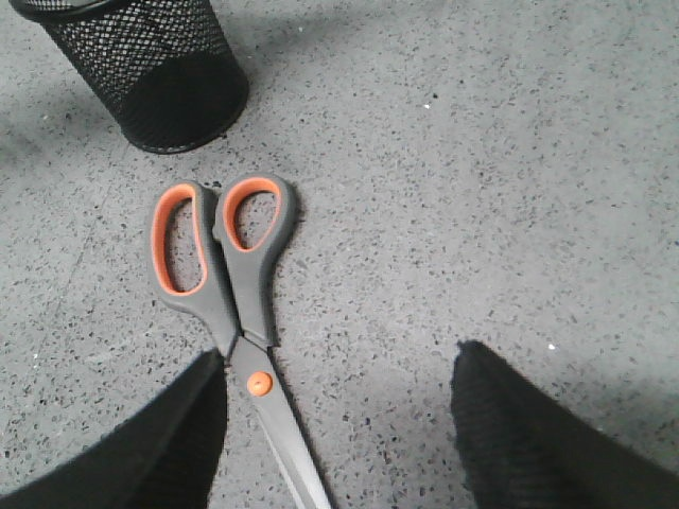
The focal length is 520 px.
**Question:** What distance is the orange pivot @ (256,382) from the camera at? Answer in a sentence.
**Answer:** The estimated depth of the orange pivot @ (256,382) from the camera is 21.8 centimeters.

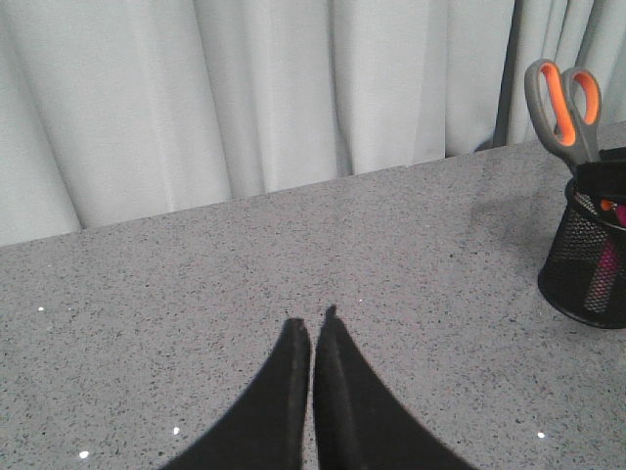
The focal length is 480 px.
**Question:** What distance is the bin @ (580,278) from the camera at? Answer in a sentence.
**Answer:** The estimated depth of the bin @ (580,278) from the camera is 39.3 centimeters.

